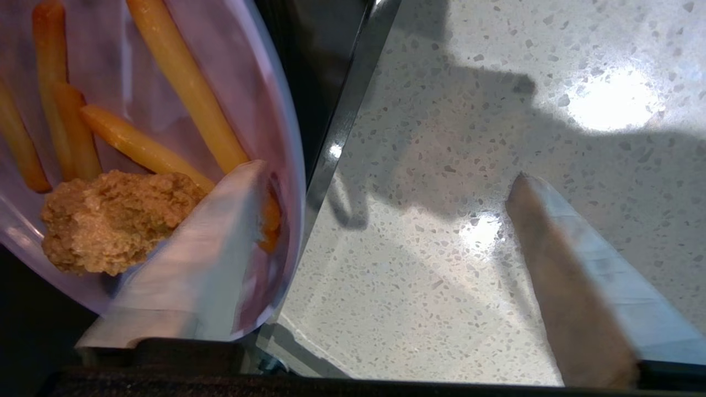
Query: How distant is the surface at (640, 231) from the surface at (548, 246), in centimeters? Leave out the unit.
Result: 9.1
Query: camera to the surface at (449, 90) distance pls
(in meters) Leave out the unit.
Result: 0.158
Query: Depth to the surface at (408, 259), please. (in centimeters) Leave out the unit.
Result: 20.6
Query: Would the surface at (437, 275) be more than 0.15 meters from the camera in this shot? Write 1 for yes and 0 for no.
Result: 1
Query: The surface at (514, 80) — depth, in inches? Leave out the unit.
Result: 5.8
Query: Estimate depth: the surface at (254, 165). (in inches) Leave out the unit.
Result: 5.1
